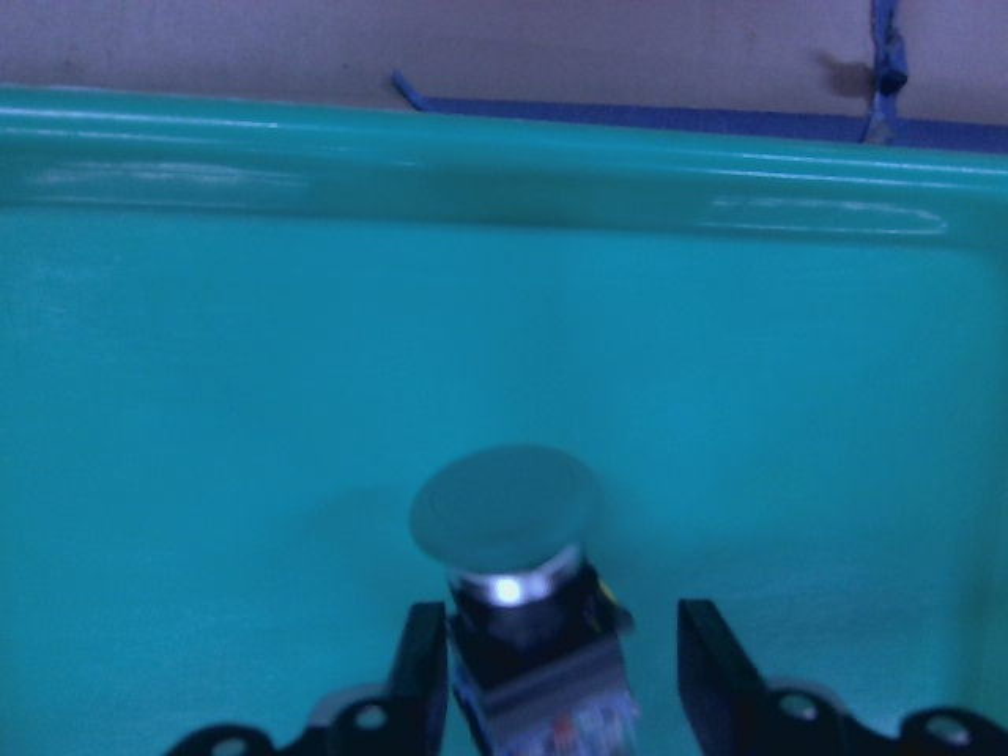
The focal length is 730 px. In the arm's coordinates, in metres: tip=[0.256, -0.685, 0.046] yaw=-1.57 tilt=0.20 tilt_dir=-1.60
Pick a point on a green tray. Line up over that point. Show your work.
Green tray: pixel (274, 307)
Going straight down, the gripper lands at: (562, 647)
Gap right in the image ≈ -0.062 m
Gap up in the image ≈ 0.075 m
Image right, in the arm's axes = (cos(yaw), sin(yaw)) = (cos(-1.57), sin(-1.57)) = (0.001, -1.000)
Image up, in the arm's axes = (-sin(yaw), cos(yaw)) = (1.000, 0.001)
Move = gap right × image right + gap up × image up = -0.062 × (0.001, -1.000) + 0.075 × (1.000, 0.001) = (0.075, 0.062) m
New position = tip + move = (0.256, -0.685) + (0.075, 0.062) = (0.331, -0.623) m
Length of the move = √(0.075² + 0.062²) = 0.097 m
Lined up before the move (within 0.02 m)? 0.097 ≥ 0.02, so no
